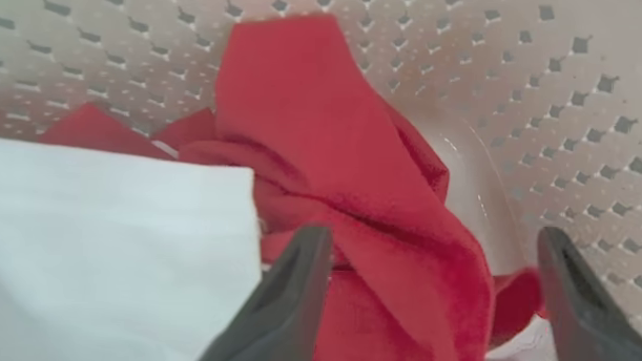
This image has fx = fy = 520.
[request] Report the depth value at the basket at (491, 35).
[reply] I'd estimate 17.3 cm.
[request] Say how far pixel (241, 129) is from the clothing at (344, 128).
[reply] They're about 3.4 cm apart.
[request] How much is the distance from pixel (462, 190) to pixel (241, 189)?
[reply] Approximately 10.3 cm.
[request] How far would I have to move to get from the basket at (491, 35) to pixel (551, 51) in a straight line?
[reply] Close to 2.3 cm.
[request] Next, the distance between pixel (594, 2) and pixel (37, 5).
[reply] They're about 15.2 cm apart.
